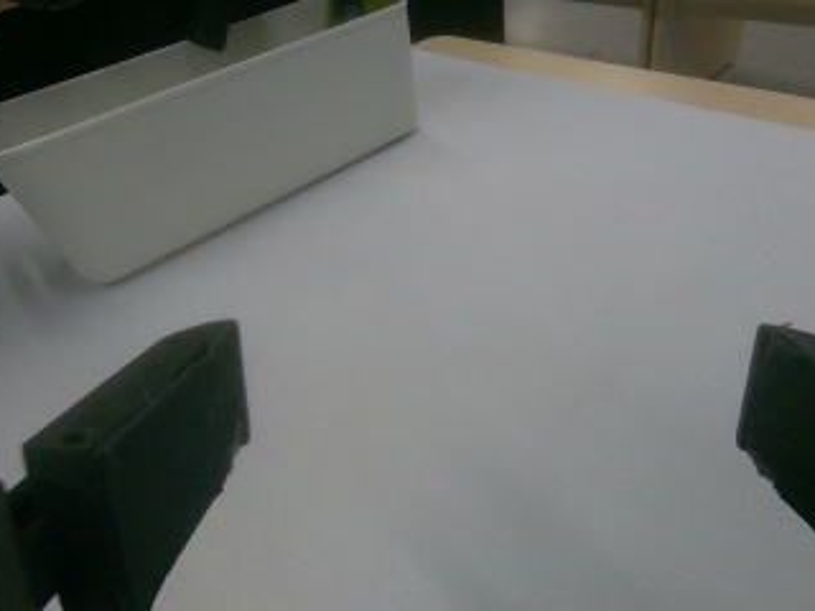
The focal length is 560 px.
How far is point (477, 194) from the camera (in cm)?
35.9
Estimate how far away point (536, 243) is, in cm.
31.3
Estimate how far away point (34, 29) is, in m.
0.474
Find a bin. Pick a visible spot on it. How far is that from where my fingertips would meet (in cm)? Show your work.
Where the fingertips would meet: at (483, 337), depth ≈ 11.2 cm
Bin: at (194, 141), depth ≈ 32.6 cm
Ahead = object depth - fingertip depth = 32.6 - 11.2 = 21.4 cm
Right of the fingertips ≈ -15.3 cm
Down from the fingertips ≈ -10.4 cm
Total distance = √(ahead² + right² + down²) = √(21.4² + (-15.3)² + (-10.4)²) = 28.3 cm
